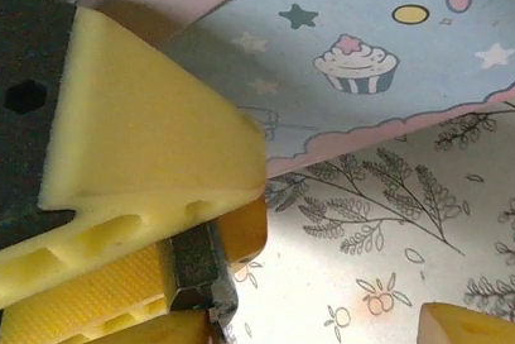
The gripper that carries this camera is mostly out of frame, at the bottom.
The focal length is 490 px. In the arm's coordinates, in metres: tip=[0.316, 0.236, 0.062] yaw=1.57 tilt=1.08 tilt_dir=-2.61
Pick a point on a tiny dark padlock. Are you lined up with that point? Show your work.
Tiny dark padlock: at (195, 270)
Spot straight below the gripper: (444, 337)
Error right in the image ≈ -0.005 m
Error up in the image ≈ 0.009 m
Image right, in the arm's axes = (cos(yaw), sin(yaw)) = (cos(1.57), sin(1.57)) = (0.001, 1.000)
Image up, in the arm's axes = (-sin(yaw), cos(yaw)) = (-1.000, 0.001)
Move = error right × image right + error up × image up = -0.005 × (0.001, 1.000) + 0.009 × (-1.000, 0.001) = (-0.009, -0.005) m
Target = tip + move = (0.316, 0.236) + (-0.009, -0.005) = (0.307, 0.231) m
Length of the move = √((-0.009)² + (-0.005)²) = 0.010 m
Lined up (within 0.02 m)? 0.010 < 0.02, so yes
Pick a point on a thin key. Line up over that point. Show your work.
Thin key: at (217, 342)
Spot straight below the gripper: (444, 337)
Error right in the image ≈ -0.011 m
Error up in the image ≈ -0.002 m
Image right, in the arm's axes = (cos(yaw), sin(yaw)) = (cos(1.57), sin(1.57)) = (0.001, 1.000)
Image up, in the arm's axes = (-sin(yaw), cos(yaw)) = (-1.000, 0.001)
Move = error right × image right + error up × image up = -0.011 × (0.001, 1.000) + (-0.002) × (-1.000, 0.001) = (0.002, -0.011) m
Target = tip + move = (0.316, 0.236) + (0.002, -0.011) = (0.318, 0.225) m
Length of the move = √(0.002² + (-0.011)²) = 0.011 m
Lined up before moving (within 0.02 m)? 0.011 < 0.02, so yes
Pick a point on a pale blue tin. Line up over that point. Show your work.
Pale blue tin: at (407, 3)
Spot straight below the gripper: (444, 337)
Error right in the image ≈ 0.035 m, after correcting for the viewing angle (in raw pixels, the point is left of the landing spot)
Error up in the image ≈ 0.050 m
Image right, in the arm's axes = (cos(yaw), sin(yaw)) = (cos(1.57), sin(1.57)) = (0.001, 1.000)
Image up, in the arm's axes = (-sin(yaw), cos(yaw)) = (-1.000, 0.001)
Move = error right × image right + error up × image up = 0.035 × (0.001, 1.000) + 0.050 × (-1.000, 0.001) = (-0.050, 0.035) m
Target = tip + move = (0.316, 0.236) + (-0.050, 0.035) = (0.266, 0.271) m
Length of the move = √((-0.050)² + 0.035²) = 0.061 m
Lined up before moving (within 0.02 m)? 0.061 ≥ 0.02, so no
